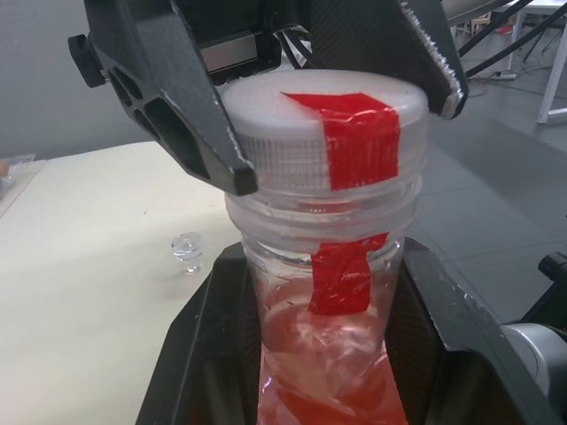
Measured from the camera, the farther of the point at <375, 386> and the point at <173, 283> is the point at <173, 283>.
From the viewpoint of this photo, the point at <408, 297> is 6.3 centimeters away.
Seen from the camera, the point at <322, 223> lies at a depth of 5.6 centimeters.
